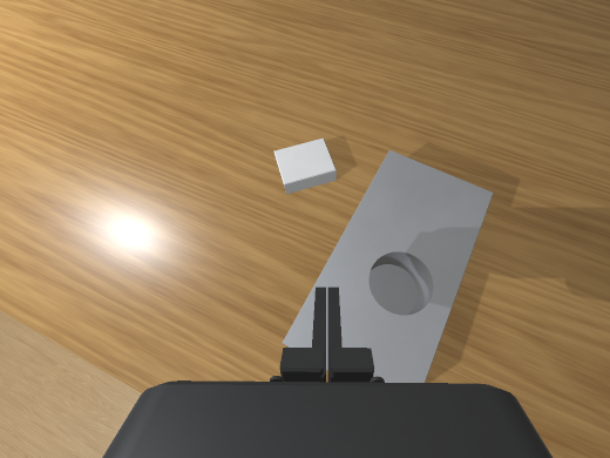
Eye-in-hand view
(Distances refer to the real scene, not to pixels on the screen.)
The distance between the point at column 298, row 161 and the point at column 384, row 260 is 13.0 cm.
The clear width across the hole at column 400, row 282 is 4.8 cm.
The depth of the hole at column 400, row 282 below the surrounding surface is 3.7 cm.
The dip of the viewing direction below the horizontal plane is 67°.
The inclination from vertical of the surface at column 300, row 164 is 90°.
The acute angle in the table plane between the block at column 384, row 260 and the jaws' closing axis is 62°.
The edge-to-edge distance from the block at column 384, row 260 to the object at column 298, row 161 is 4.0 cm.
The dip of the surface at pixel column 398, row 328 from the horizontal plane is 0°.
